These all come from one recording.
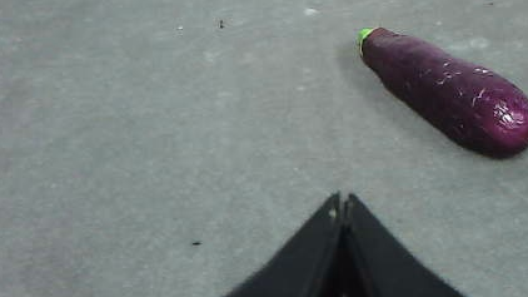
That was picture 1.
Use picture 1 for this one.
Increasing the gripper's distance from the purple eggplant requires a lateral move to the left.
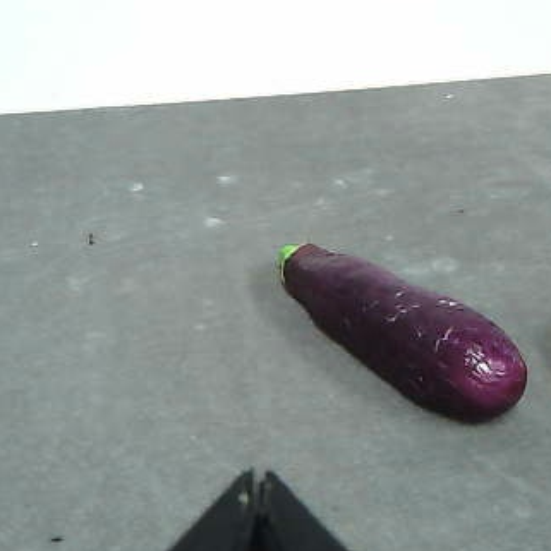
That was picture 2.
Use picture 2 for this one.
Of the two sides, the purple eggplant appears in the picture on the right.
